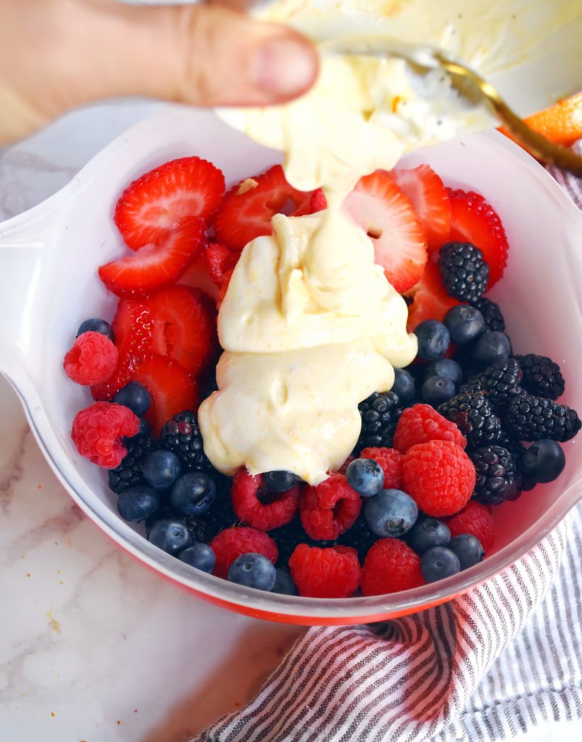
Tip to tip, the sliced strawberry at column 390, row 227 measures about 3.8 cm.
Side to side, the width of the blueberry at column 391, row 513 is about 1.5 cm.
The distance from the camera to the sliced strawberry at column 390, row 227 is 35.6 cm.
